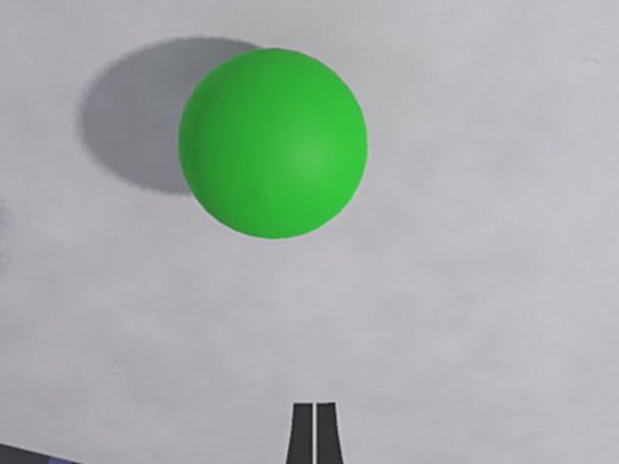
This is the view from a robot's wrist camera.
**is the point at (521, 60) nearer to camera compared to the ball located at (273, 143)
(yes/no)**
No.

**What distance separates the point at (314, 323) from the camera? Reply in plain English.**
Roughly 12.0 inches from the viewpoint.

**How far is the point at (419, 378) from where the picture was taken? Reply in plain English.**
Roughly 12.9 inches from the viewpoint.

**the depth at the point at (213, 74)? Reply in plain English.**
Roughly 7.3 inches.

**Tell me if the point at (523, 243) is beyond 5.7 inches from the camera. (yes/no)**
Yes.

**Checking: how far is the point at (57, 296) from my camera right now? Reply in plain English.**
It's about 11.9 inches away.

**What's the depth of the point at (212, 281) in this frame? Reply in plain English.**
Around 11.4 inches.

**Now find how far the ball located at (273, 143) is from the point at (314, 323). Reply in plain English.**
Close to 6.0 inches.

